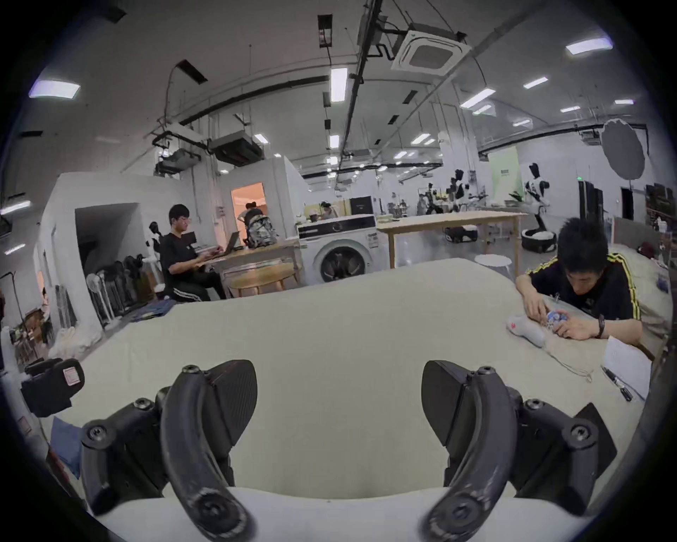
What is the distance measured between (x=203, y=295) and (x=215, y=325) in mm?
924

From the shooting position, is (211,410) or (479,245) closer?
(211,410)

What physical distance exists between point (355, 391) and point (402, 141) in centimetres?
940.8

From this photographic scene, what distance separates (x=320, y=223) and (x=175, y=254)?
4.381 feet

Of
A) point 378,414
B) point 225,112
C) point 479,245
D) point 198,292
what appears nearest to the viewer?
point 378,414

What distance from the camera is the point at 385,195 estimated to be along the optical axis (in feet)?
25.66

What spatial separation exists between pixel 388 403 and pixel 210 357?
0.51 m

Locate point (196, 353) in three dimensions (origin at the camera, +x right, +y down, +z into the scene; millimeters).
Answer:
(-463, 268, 512)

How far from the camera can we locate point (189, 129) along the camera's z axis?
2712 mm

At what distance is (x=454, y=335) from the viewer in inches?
17.66

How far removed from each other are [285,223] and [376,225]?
5.28 meters

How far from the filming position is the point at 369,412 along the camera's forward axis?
0.30m

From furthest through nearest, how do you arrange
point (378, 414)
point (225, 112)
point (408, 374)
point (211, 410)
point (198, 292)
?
point (225, 112), point (198, 292), point (408, 374), point (378, 414), point (211, 410)

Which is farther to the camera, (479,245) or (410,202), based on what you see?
(410,202)

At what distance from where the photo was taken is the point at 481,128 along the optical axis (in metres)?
5.31

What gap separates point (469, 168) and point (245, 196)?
7.44 meters

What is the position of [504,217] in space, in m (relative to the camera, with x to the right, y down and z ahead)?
(1.616, -0.522, 1.476)

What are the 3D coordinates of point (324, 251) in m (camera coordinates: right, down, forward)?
(-0.100, -0.146, 1.486)

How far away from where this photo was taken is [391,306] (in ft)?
2.19

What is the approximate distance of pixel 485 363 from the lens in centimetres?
33.0

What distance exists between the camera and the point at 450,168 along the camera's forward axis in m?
5.38

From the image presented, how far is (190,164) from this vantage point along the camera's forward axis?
4461 mm

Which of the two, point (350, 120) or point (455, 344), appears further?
point (350, 120)
